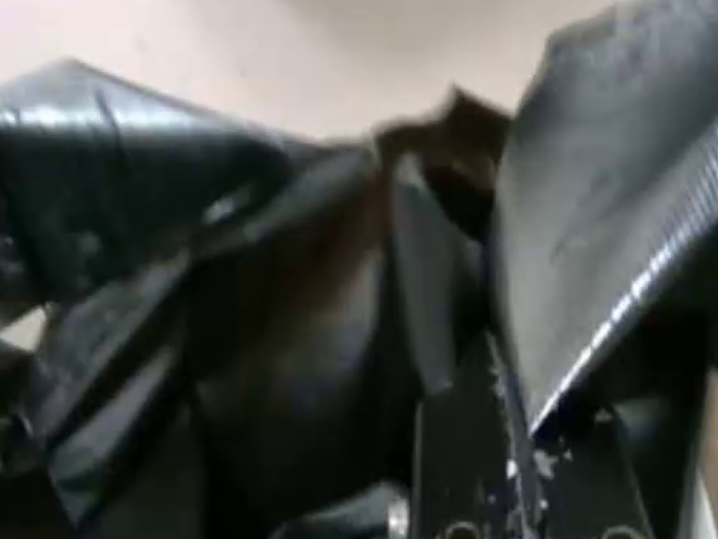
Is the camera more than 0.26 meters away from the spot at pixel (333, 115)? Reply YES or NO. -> YES
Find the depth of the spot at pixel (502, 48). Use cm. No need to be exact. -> 49 centimeters
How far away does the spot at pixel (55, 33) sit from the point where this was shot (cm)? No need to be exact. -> 60 centimeters
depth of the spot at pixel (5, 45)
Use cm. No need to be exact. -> 62 centimeters
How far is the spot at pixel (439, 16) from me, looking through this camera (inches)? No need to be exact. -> 20 inches
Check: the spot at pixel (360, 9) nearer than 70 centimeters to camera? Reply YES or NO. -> YES
